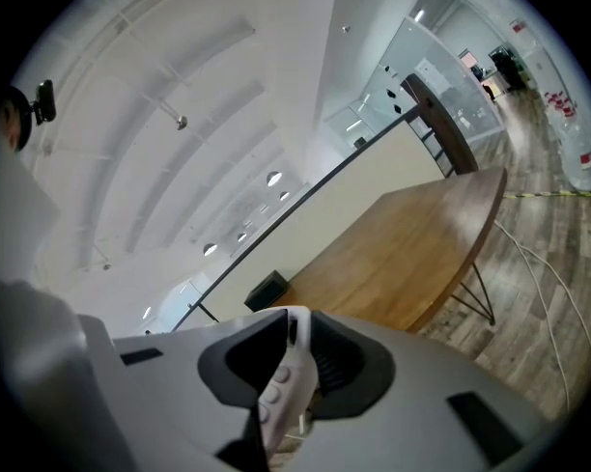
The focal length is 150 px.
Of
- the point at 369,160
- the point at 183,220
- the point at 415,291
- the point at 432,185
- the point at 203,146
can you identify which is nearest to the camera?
the point at 415,291

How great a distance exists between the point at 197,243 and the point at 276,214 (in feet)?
11.35

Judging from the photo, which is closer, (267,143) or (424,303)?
(424,303)

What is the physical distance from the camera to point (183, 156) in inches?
97.62

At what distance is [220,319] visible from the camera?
81.2 cm

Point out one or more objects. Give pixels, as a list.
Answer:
- calculator (277, 384)

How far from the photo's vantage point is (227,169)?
3562 mm

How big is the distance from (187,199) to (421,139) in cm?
454.6

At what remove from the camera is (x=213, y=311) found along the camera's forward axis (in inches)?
31.83

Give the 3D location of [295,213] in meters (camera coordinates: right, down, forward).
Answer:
(0.002, -0.114, 0.741)

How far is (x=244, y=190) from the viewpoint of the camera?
463.4 centimetres

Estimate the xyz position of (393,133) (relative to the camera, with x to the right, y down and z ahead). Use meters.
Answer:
(0.590, -0.625, 0.676)

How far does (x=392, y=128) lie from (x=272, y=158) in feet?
14.19

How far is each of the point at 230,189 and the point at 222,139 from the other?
1.62m

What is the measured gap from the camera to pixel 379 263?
0.33m

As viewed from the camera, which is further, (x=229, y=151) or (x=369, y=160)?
(x=229, y=151)

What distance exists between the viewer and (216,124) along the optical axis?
2425 mm

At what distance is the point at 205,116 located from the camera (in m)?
2.11
